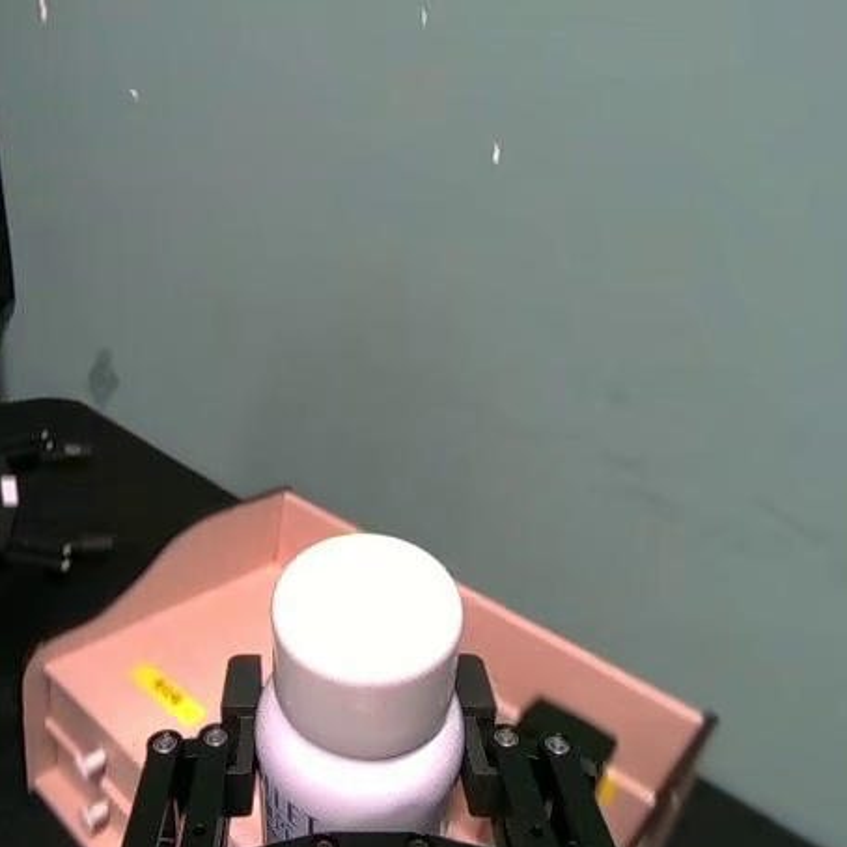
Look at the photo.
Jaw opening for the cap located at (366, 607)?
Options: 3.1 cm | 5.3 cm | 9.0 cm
3.1 cm
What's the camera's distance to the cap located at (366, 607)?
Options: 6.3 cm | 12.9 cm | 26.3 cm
12.9 cm
